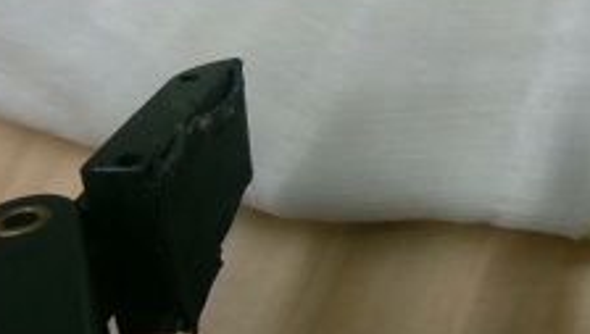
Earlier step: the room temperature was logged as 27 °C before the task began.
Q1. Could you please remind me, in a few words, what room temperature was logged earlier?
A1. It was 27 °C.

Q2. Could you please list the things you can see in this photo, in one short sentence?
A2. A black gripper finger, a white cloth and a light brown, wood-like surface are in view.

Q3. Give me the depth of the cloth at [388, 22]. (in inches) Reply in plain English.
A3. That's 5 in.

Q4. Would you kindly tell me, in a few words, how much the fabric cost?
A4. Sorry, the photo can't show that.

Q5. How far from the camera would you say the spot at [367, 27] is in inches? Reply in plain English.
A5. Approximately 5 in.

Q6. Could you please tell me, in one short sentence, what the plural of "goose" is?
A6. The plural of "goose" is "geese".

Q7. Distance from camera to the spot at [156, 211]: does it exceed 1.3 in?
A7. Yes.

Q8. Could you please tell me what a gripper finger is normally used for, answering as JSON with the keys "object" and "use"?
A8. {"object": "gripper finger", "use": "grasping and holding objects"}

